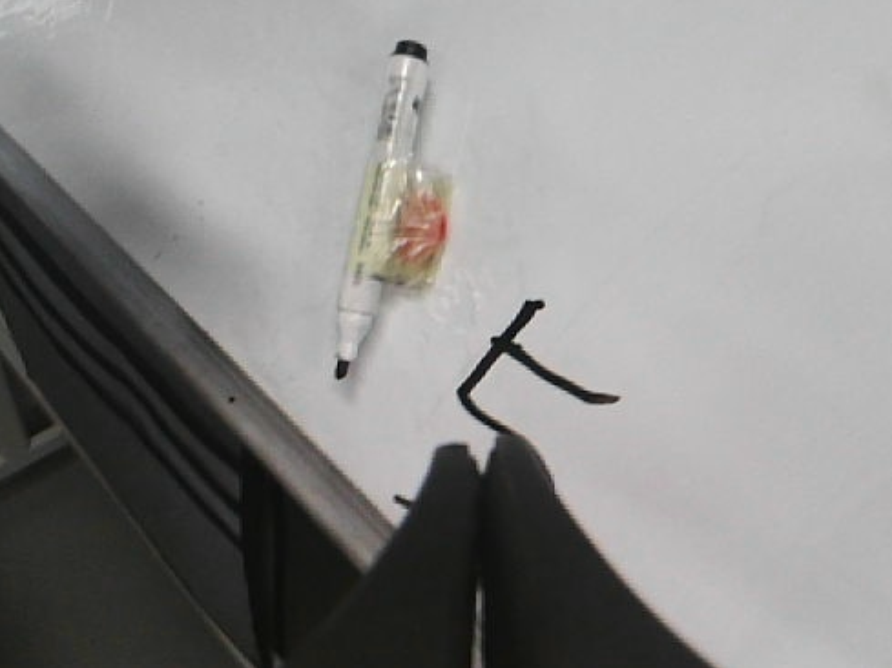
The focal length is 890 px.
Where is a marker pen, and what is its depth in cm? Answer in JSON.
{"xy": [385, 179], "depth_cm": 33.2}
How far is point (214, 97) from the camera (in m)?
0.412
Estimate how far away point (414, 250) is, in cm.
33.3
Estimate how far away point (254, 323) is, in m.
0.375
